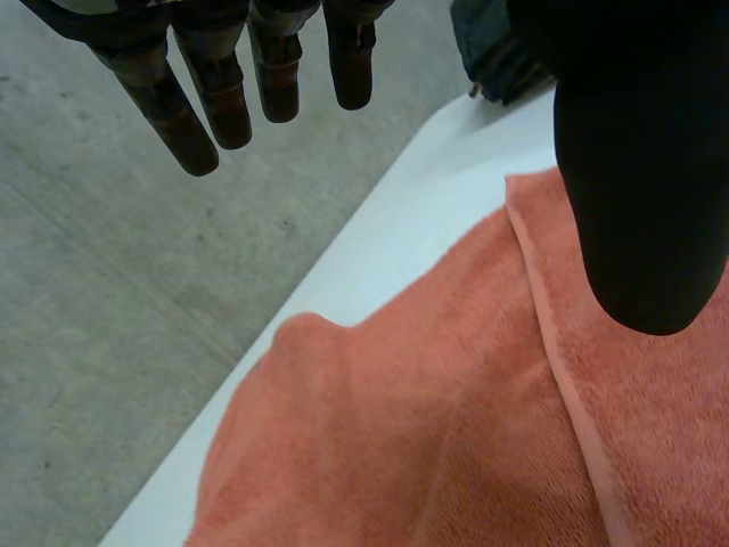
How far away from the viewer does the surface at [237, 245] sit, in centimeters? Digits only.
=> 64.4
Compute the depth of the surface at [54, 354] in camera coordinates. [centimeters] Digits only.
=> 49.4
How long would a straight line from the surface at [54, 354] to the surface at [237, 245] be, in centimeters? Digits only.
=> 25.8
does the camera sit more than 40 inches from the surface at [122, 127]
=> no
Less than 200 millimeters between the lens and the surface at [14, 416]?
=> no
